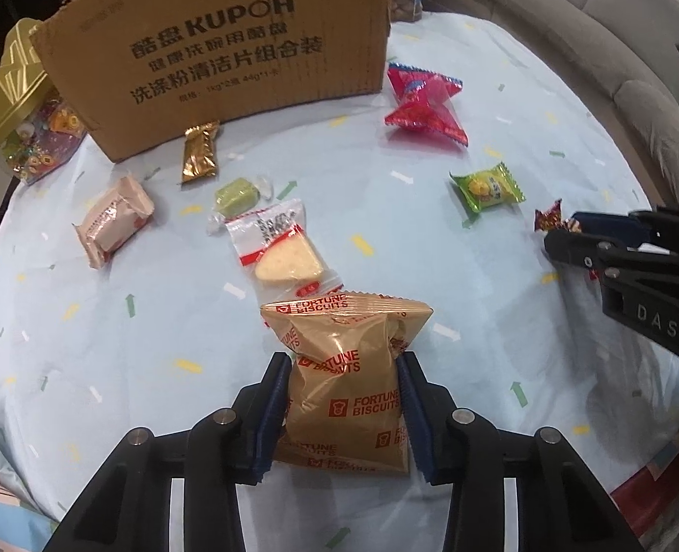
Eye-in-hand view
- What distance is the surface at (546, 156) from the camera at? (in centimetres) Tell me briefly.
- The camera is separated from the surface at (546, 156) by 18.6 centimetres.
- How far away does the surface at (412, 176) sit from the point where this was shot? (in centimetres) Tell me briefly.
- The range from the camera to the surface at (412, 176) is 17.7 centimetres.
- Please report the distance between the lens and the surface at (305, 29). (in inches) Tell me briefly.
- The z-distance from the camera to the surface at (305, 29) is 5.7 inches.
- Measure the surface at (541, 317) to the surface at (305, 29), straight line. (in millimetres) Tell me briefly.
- The 3D distance between the surface at (541, 317) and the surface at (305, 29) comes to 225 millimetres.
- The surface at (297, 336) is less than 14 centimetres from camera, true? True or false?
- True
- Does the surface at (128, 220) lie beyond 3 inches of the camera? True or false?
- True
